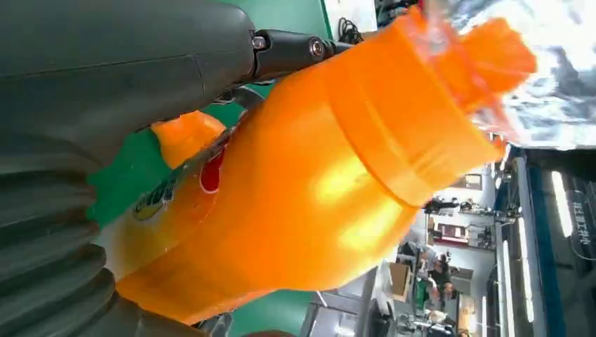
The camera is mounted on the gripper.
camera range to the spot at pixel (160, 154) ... 348 millimetres
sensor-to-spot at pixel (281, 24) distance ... 596 millimetres
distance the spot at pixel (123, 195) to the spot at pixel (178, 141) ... 77 millimetres
